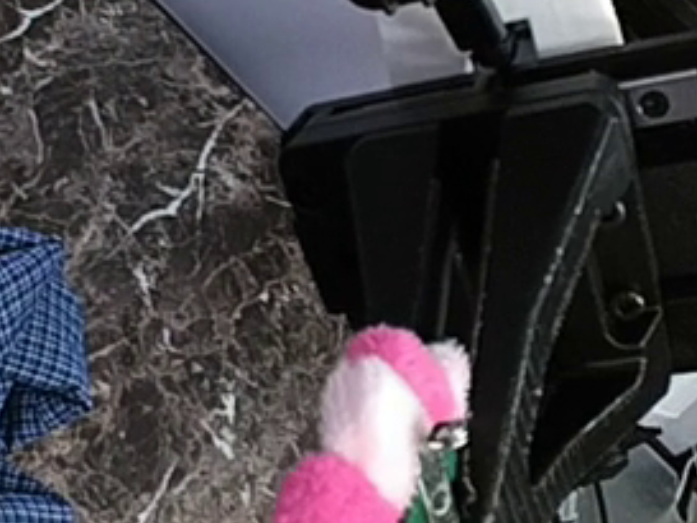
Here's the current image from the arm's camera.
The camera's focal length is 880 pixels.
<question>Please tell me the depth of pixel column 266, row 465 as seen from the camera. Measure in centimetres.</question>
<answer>50.9 centimetres</answer>
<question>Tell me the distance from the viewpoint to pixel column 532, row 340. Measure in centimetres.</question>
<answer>12.6 centimetres</answer>
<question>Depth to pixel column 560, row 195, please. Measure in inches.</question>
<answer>5.5 inches</answer>
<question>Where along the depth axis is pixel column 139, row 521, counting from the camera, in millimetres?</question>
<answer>431 millimetres</answer>
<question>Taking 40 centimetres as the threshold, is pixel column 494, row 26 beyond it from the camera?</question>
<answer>no</answer>
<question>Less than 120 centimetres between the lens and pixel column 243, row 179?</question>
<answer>yes</answer>
